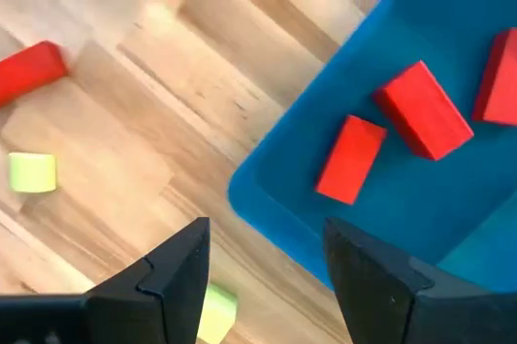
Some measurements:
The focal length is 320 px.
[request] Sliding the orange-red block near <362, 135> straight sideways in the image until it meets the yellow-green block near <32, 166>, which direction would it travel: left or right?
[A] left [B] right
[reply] A
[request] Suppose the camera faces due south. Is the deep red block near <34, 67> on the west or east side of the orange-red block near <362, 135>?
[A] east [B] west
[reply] A
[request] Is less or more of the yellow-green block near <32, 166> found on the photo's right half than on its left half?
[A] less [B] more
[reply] A
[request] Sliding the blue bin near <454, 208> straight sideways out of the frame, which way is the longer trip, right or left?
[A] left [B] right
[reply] A
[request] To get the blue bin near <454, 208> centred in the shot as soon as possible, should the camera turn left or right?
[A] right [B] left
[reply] A
